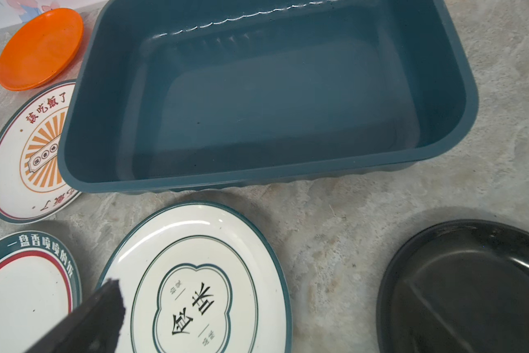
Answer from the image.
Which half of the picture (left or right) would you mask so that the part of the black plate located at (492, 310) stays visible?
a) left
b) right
a)
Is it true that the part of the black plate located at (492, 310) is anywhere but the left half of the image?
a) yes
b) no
a)
